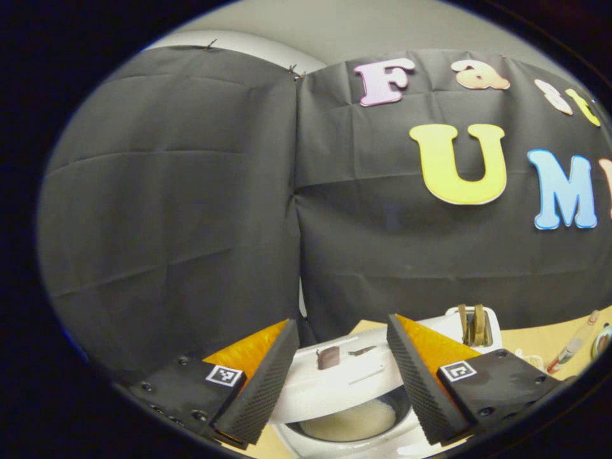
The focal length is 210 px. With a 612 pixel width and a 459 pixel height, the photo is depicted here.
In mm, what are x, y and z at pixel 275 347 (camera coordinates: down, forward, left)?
(79, 102, 21)

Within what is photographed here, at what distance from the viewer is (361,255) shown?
22.01 inches

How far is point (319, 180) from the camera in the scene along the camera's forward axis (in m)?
0.635

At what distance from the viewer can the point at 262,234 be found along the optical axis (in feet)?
2.124

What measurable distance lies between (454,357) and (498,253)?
50.5 centimetres

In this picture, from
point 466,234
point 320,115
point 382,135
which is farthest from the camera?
point 320,115

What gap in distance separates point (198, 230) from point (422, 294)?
0.649 m

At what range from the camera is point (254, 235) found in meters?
0.627

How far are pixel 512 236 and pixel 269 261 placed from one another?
73.7 centimetres

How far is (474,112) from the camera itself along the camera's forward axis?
0.296 m

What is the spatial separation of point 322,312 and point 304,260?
22.8 cm

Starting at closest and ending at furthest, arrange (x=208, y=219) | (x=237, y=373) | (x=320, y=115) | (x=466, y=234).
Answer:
(x=237, y=373) → (x=466, y=234) → (x=208, y=219) → (x=320, y=115)

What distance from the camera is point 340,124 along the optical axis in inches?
22.06

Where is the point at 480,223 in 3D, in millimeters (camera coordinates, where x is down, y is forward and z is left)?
(-19, 362, -422)

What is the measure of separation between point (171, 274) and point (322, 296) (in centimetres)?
49.4

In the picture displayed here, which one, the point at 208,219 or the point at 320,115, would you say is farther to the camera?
the point at 320,115

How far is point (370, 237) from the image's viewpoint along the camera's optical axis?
0.541 meters

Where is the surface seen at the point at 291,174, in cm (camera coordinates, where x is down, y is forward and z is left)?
(-22.4, 70.7, 5.6)

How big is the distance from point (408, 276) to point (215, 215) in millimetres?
571

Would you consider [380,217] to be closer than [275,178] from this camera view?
Yes

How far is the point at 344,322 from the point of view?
0.635 m

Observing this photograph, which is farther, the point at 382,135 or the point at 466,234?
the point at 382,135

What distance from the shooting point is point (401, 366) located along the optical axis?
0.085 meters
